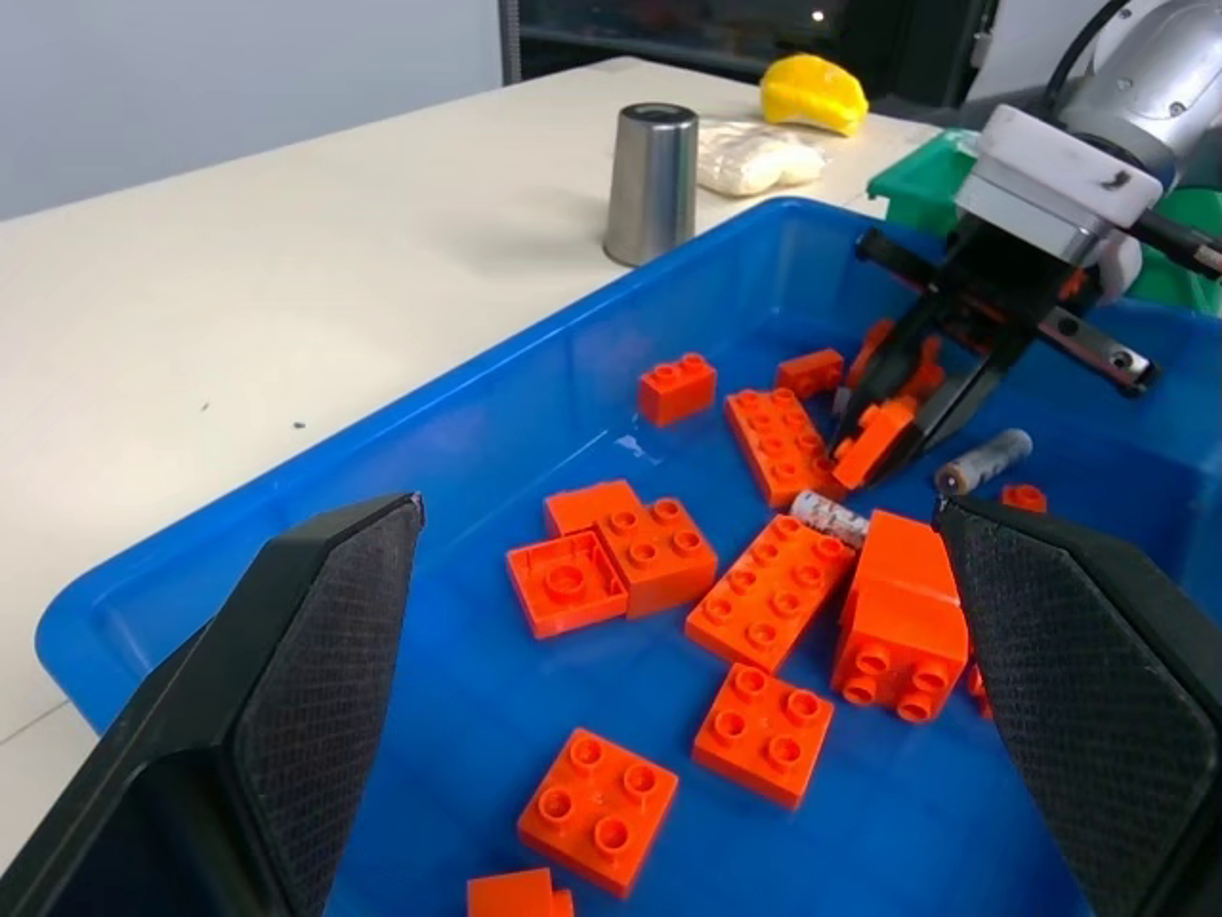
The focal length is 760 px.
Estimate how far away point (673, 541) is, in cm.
23.8
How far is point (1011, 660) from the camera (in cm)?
8.3
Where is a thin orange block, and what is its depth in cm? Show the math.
Location: (676, 390)
Edges: (638, 406), (715, 373)
Span in pixels = √((715 − 638)² + (406 − 373)²) = 84 px
Actual span ≈ 3.5 cm
Depth = focal length × actual span ÷ span in pixels = 760 × 3.5 ÷ 84 = 31.7 cm
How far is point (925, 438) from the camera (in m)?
0.277
